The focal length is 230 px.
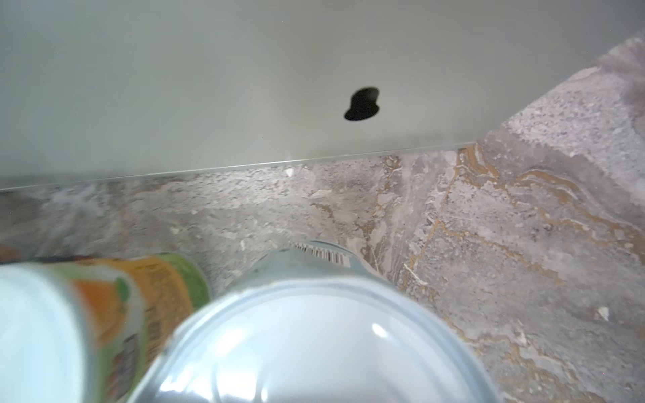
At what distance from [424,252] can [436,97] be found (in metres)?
0.092

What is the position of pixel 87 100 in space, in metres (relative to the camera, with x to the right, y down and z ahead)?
(-0.075, -0.031, 0.077)

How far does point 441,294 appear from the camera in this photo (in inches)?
5.42

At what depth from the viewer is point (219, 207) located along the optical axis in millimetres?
165

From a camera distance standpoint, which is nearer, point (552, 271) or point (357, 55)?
point (357, 55)

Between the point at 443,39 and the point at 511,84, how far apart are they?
0.043 m

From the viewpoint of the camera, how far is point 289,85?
0.075 metres

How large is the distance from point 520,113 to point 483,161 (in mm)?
38

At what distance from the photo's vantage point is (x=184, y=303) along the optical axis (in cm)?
12.9

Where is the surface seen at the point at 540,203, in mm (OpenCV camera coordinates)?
(143, 4, 137)

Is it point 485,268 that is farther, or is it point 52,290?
point 485,268

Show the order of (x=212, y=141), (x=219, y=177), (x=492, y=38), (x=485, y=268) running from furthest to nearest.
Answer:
(x=219, y=177) → (x=485, y=268) → (x=212, y=141) → (x=492, y=38)

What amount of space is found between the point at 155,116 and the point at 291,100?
0.054 meters

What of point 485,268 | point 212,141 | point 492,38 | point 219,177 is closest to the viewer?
point 492,38

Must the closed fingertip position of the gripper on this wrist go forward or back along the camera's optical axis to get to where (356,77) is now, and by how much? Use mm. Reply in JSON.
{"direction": "back", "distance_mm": 21}

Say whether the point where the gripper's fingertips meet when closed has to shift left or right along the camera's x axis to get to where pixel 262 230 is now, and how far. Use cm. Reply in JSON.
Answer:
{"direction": "left", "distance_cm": 3.0}

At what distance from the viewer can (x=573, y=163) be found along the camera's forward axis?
0.451ft

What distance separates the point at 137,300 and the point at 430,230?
0.533ft

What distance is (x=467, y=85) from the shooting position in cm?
8.0

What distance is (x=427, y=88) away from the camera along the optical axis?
0.081 meters

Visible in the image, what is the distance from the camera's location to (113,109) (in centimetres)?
8.3

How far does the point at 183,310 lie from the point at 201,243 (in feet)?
0.154

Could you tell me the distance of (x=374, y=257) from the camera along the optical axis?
14.6cm

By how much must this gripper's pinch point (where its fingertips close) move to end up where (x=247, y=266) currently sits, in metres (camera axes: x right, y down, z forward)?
(-0.040, -0.005, 0.062)

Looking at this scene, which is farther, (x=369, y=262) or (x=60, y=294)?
(x=369, y=262)

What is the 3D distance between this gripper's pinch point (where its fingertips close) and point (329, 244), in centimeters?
6.2

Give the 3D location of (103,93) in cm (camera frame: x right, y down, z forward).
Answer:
(-6.7, -3.2, 7.4)
